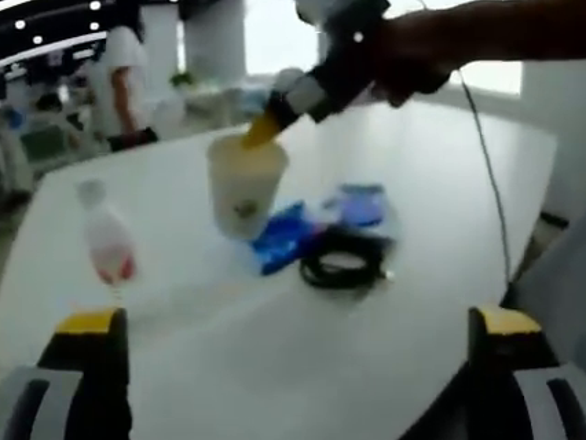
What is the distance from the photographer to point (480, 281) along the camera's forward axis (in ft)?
1.103

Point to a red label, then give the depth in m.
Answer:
(106, 246), 0.250 m

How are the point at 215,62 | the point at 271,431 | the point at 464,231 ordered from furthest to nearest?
the point at 215,62 → the point at 464,231 → the point at 271,431

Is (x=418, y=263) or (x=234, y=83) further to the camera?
(x=234, y=83)

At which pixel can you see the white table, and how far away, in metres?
[255, 404], 0.223 metres

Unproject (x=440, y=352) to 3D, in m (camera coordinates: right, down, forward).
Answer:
(0.152, 0.141, 0.254)

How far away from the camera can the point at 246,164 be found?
243 mm

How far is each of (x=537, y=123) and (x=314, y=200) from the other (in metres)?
2.272

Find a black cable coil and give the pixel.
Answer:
(344, 264)

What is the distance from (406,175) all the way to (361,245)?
0.349 m

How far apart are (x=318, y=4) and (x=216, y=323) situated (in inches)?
13.03

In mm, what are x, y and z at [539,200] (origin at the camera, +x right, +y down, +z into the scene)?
(590, -30, 513)

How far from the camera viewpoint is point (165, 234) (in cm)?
47.4

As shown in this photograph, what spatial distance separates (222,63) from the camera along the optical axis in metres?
4.784

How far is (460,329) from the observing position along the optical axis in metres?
0.276

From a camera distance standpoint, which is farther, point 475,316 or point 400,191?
point 400,191

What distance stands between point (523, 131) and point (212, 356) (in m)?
1.726

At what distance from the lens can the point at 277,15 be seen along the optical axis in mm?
3442

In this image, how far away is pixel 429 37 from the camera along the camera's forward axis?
17.7 centimetres

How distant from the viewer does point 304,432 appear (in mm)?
198
